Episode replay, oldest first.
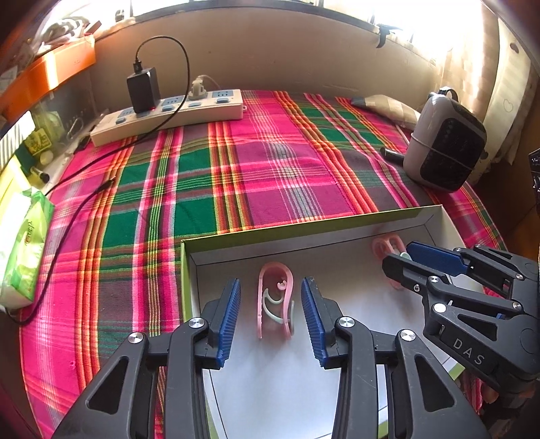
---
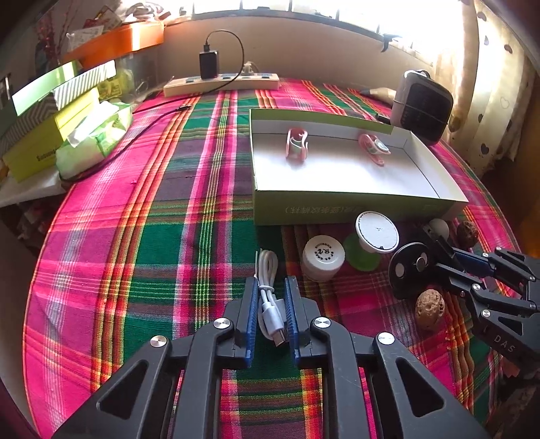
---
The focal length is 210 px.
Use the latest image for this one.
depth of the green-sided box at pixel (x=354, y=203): 0.142 m
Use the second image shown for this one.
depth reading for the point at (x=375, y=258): 0.135 m
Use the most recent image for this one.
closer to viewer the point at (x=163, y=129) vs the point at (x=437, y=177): The point at (x=437, y=177)
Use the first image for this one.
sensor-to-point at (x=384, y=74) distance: 0.373 m
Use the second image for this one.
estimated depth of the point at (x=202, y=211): 0.164 m
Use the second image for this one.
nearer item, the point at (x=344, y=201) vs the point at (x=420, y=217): The point at (x=344, y=201)
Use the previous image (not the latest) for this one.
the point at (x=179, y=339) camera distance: 0.066 m
